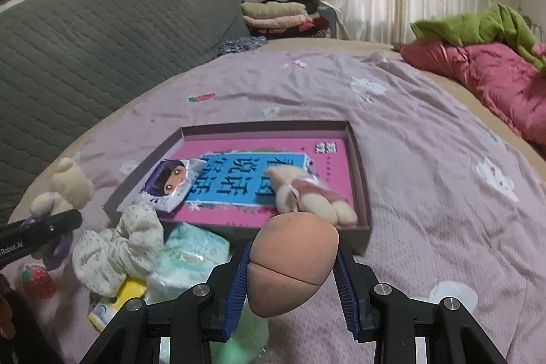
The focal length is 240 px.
<question>Which is closer to the camera if you compare the green sponge @ [242, 342] and the peach-coloured sponge @ [293, 260]?</question>
<answer>peach-coloured sponge</answer>
<question>I'm wondering how far the peach-coloured sponge @ [293, 260] is from the green sponge @ [242, 342]. Report lengths in centimeters.</question>
<answer>8.0</answer>
<question>Width of the peach-coloured sponge @ [293, 260] please. Report lengths in centimeters.</question>
<answer>3.6</answer>
